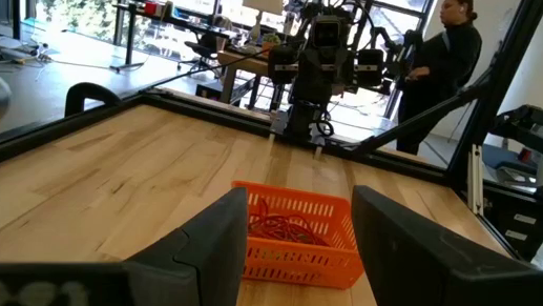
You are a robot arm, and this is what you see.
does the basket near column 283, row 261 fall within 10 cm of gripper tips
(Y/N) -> N
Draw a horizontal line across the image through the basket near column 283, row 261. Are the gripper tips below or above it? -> above
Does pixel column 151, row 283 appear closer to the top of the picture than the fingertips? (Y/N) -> N
